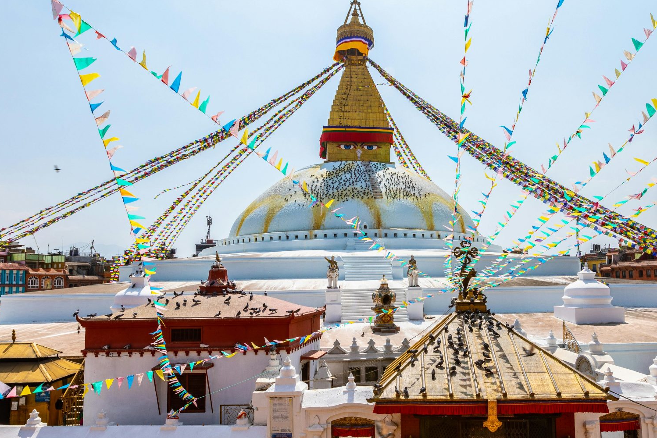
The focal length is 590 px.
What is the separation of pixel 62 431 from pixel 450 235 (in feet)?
78.0

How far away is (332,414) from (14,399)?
6960 mm

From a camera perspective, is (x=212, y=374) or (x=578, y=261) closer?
(x=212, y=374)

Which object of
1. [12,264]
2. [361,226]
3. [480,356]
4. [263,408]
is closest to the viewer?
[480,356]

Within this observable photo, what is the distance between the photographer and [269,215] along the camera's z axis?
32031 millimetres

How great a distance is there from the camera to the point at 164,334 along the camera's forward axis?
11220 millimetres

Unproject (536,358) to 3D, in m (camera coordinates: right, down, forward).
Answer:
(2.65, 1.78, 7.25)

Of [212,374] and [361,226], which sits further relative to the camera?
[361,226]

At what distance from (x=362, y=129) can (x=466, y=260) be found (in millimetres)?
26346

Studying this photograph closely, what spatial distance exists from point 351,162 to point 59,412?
920 inches

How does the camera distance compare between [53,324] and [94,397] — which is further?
[53,324]

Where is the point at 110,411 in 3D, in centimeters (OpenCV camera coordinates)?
(-388, 347, 1100)

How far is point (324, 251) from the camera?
28168 mm

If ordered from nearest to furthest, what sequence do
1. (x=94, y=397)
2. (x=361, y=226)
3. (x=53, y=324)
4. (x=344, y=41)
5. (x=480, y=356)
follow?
(x=480, y=356)
(x=94, y=397)
(x=53, y=324)
(x=361, y=226)
(x=344, y=41)

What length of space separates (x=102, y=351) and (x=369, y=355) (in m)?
5.88

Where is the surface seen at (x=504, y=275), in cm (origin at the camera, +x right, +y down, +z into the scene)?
(782, 251, 2551)

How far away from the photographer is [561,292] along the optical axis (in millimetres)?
21917

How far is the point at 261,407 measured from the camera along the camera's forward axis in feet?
29.5

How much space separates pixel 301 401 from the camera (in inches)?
330

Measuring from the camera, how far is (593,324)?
18873 mm

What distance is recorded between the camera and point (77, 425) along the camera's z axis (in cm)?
1015

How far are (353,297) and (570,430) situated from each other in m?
14.3

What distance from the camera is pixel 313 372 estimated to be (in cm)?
1311
